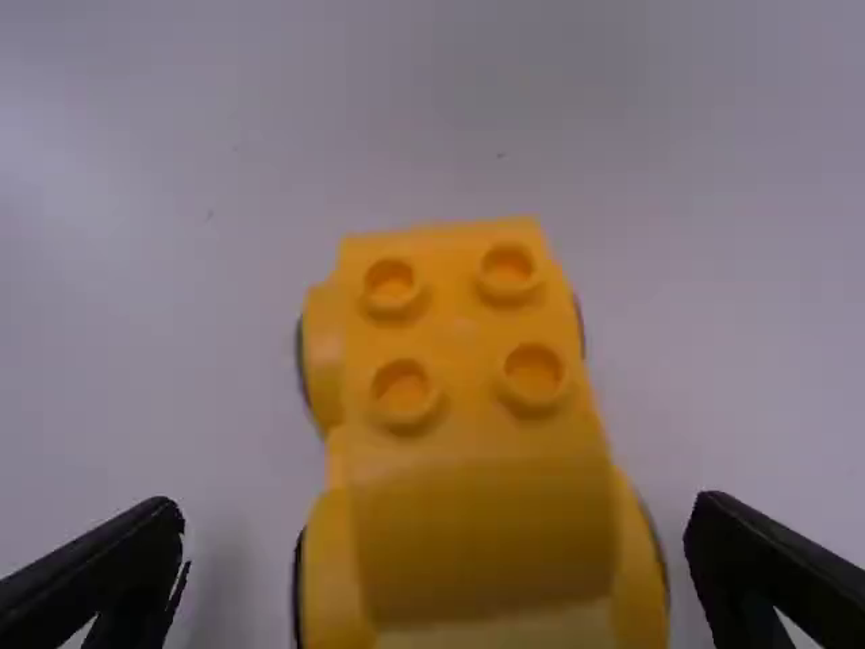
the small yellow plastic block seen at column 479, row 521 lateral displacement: Right by 0.6 centimetres
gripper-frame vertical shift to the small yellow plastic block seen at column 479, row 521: Up by 1.5 centimetres
